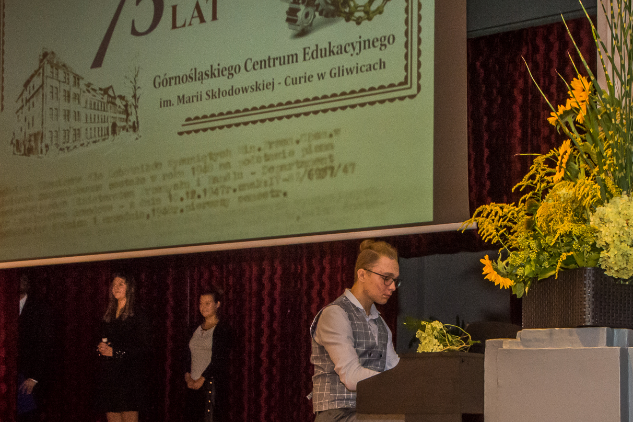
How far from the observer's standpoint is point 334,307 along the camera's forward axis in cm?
359

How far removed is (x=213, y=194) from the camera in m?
3.82

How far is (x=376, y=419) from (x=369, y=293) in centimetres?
62

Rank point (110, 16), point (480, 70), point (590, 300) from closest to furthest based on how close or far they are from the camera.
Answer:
point (590, 300) → point (110, 16) → point (480, 70)

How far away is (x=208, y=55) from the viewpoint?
397 cm

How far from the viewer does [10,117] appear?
14.8 feet

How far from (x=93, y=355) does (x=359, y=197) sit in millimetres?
3841

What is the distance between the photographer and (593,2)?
503 centimetres

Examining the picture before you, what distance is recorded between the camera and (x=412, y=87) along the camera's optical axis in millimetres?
3404

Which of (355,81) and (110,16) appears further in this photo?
(110,16)

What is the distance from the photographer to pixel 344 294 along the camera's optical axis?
3.67 m

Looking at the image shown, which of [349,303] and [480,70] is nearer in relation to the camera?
[349,303]

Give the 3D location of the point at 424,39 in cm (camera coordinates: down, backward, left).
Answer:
(-64, -342, -40)

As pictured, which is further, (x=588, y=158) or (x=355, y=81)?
(x=355, y=81)

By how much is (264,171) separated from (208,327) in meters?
2.81

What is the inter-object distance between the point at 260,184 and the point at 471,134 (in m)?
2.27

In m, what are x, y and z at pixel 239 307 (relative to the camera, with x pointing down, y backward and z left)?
(0.68, -6.45, 0.54)

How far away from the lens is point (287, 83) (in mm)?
3734

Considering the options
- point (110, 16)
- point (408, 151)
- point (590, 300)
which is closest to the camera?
point (590, 300)

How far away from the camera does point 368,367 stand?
3633mm

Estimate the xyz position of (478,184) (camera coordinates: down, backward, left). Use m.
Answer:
(-0.16, -5.56, -0.99)

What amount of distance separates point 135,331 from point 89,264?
705mm

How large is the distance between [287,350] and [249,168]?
8.97 feet
